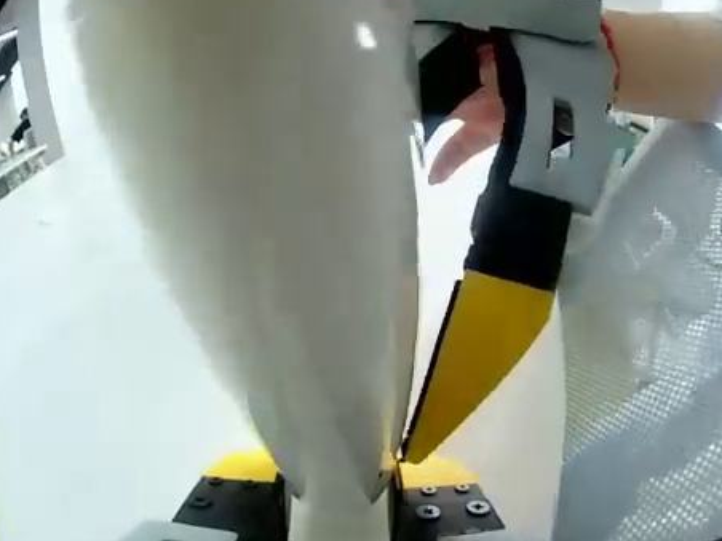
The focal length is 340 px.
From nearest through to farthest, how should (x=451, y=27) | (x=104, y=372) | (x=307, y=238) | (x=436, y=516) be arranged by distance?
(x=307, y=238) → (x=436, y=516) → (x=451, y=27) → (x=104, y=372)

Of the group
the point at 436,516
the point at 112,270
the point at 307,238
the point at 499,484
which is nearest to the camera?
the point at 307,238

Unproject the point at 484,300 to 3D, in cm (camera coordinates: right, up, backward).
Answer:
(2.6, -0.6, -6.6)

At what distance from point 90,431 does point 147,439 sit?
0.04m

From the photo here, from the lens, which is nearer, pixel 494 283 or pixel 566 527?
pixel 494 283

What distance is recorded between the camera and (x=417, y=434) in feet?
0.23

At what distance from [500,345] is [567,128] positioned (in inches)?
2.30

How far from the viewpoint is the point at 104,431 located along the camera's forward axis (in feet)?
0.39

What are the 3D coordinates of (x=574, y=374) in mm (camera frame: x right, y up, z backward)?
(118, -54, -152)

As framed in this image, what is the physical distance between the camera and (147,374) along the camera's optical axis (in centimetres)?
14.9

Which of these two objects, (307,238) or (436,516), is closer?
(307,238)

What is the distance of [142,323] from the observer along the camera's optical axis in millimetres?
178

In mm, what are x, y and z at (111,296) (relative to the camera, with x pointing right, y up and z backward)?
(-182, -15, -197)

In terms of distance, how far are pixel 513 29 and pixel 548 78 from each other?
20mm

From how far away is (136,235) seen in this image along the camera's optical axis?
262 mm

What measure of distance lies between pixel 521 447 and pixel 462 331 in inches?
3.90

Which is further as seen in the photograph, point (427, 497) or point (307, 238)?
point (427, 497)

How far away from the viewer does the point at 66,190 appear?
16.13 inches

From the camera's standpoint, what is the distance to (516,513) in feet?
0.33

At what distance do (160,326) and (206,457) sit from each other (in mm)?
94

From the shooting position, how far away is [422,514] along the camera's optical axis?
0.06 meters

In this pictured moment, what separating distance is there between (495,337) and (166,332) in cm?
18.0

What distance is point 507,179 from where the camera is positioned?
71mm
